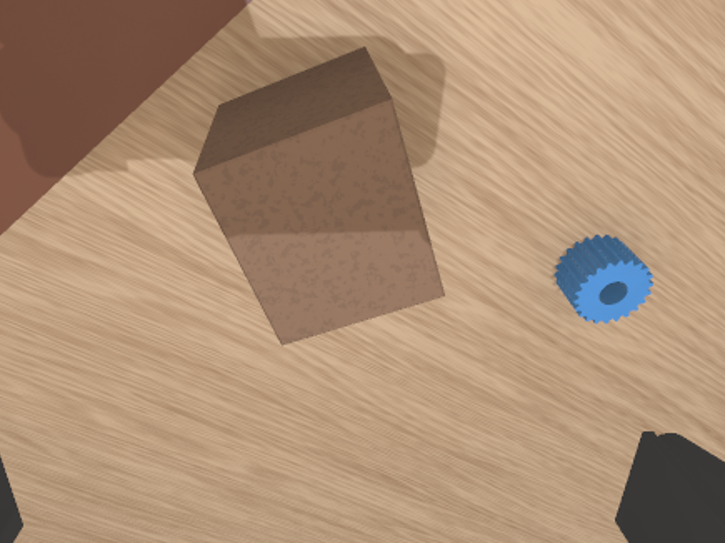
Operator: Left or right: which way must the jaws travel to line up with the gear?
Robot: right
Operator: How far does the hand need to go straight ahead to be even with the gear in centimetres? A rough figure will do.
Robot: 15
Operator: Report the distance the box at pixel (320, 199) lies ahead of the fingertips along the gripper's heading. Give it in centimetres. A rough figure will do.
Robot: 9
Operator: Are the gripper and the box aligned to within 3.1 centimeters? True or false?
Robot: True
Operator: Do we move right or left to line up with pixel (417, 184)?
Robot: right
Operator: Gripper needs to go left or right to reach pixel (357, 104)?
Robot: right
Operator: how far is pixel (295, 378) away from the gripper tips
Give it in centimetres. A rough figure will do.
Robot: 21
